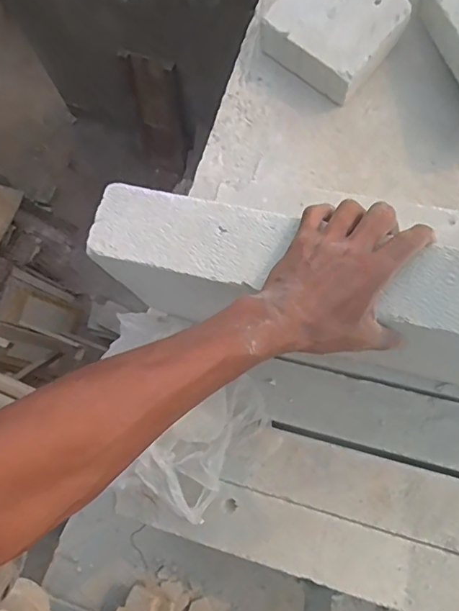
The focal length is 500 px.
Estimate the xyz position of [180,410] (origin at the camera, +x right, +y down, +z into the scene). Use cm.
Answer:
(-3.2, 7.0, 32.9)

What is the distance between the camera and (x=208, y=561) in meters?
0.754

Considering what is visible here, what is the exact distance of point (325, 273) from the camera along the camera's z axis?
1.248 ft

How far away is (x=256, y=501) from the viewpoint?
569mm

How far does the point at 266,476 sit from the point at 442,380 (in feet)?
0.755

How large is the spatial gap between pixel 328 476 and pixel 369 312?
25.1 centimetres

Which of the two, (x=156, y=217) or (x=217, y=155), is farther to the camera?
(x=217, y=155)

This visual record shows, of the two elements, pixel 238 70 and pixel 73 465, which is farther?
pixel 238 70

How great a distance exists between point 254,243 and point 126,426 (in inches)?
8.15

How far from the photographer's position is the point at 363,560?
52.5cm

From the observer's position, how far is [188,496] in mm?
567

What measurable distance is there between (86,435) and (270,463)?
340mm

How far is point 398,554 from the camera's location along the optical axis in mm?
525

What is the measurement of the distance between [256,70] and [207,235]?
0.664 m

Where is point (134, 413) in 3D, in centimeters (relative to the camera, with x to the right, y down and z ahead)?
(-5.6, 6.5, 29.7)

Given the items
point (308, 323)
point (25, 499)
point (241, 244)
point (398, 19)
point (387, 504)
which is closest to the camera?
point (25, 499)

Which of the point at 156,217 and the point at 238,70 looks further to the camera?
the point at 238,70

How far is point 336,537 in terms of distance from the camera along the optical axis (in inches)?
21.19

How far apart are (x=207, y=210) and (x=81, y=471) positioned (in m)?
0.260

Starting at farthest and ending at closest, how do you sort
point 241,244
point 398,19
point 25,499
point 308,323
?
point 398,19 → point 241,244 → point 308,323 → point 25,499

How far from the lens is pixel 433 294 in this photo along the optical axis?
0.397 meters

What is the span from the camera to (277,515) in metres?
0.562

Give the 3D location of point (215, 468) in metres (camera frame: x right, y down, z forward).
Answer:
(-0.015, 0.183, 0.553)
